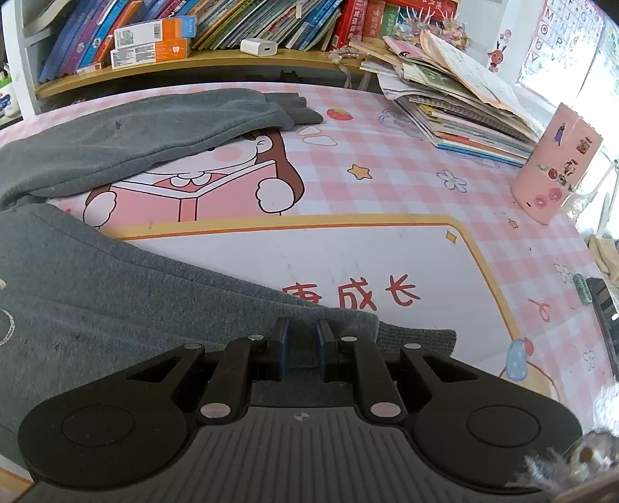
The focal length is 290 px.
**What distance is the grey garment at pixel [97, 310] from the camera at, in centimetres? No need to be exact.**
Somewhere near 13 cm.

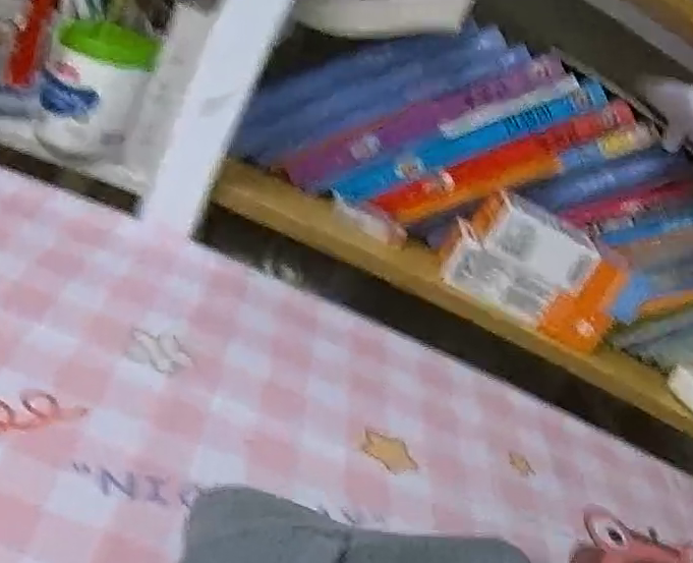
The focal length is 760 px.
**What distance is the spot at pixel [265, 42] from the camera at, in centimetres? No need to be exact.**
Somewhere near 49 cm.

